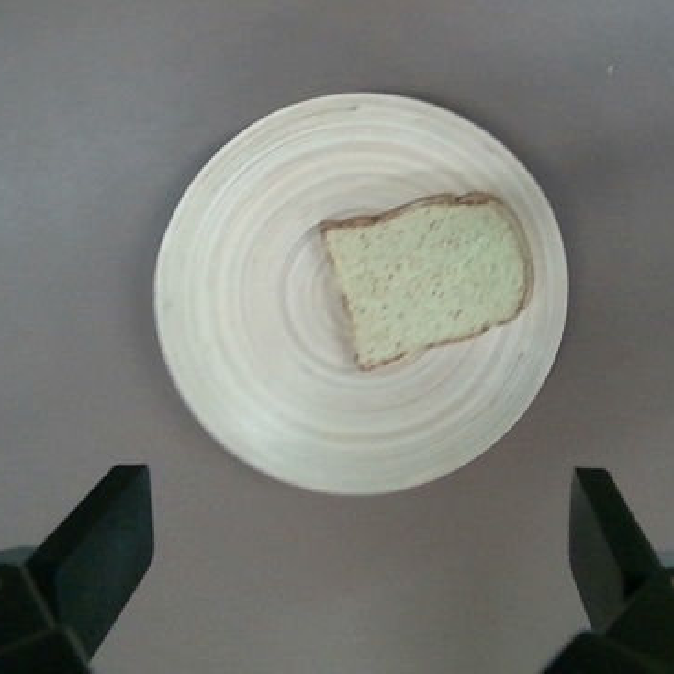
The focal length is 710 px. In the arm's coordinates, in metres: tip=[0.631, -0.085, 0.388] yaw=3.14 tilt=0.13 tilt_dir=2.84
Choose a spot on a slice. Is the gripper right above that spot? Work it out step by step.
Slice: at (430, 270)
Spot straight below the gripper: (331, 265)
Gap right in the picture ~ 0.072 m
Gap up in the picture ~ -0.007 m
Picture right, in the arm's axes = (cos(yaw), sin(yaw)) = (cos(3.14), sin(3.14)) = (-1.000, 0.002)
Picture up, in the arm's axes = (-sin(yaw), cos(yaw)) = (-0.002, -1.000)
Move = gap right * picture right + gap up * picture up = 0.072 * (-1.000, 0.002) + (-0.007) * (-0.002, -1.000) = (-0.072, 0.007) m
New position = tip + move = (0.631, -0.085) + (-0.072, 0.007) = (0.559, -0.078) m
Length of the move = sqrt((-0.072)**2 + 0.007**2) = 0.072 m
Lined up (within 0.02 m)? 0.072 >= 0.02, so no
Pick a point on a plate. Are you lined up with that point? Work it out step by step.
Plate: at (256, 342)
Spot straight below the gripper: (331, 265)
Gap right in the picture ~ -0.059 m
Gap up in the picture ~ -0.060 m
Picture right, in the arm's axes = (cos(yaw), sin(yaw)) = (cos(3.14), sin(3.14)) = (-1.000, 0.002)
Picture up, in the arm's axes = (-sin(yaw), cos(yaw)) = (-0.002, -1.000)
Move = gap right * picture right + gap up * picture up = -0.059 * (-1.000, 0.002) + (-0.060) * (-0.002, -1.000) = (0.059, 0.060) m
New position = tip + move = (0.631, -0.085) + (0.059, 0.060) = (0.690, -0.025) m
Length of the move = sqrt(0.059**2 + 0.060**2) = 0.084 m
Lined up (within 0.02 m)? 0.084 >= 0.02, so no
